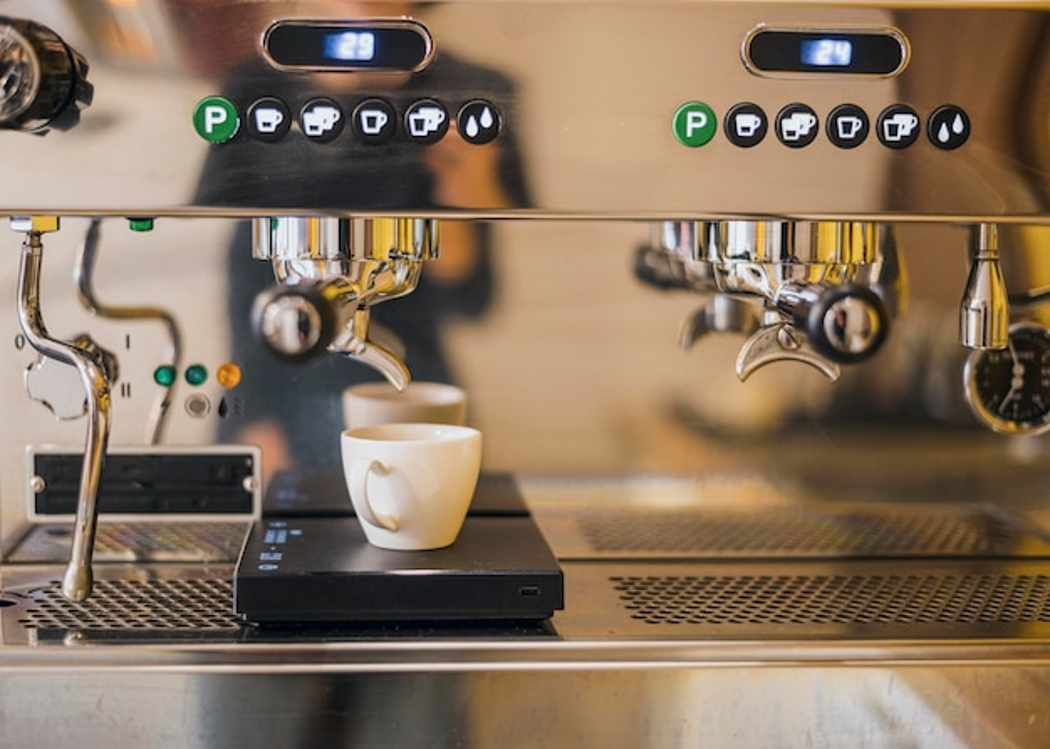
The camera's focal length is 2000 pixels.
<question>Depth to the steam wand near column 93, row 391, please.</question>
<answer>92.8 centimeters, roughly.</answer>
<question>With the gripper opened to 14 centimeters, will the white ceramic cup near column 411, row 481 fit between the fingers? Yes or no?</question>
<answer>Yes</answer>
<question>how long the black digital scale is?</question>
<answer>15.0 centimeters or so.</answer>
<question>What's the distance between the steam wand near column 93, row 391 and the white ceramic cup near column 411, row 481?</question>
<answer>About 15.6 centimeters, straight-line.</answer>
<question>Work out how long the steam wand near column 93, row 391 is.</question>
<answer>Probably 17.7 centimeters.</answer>
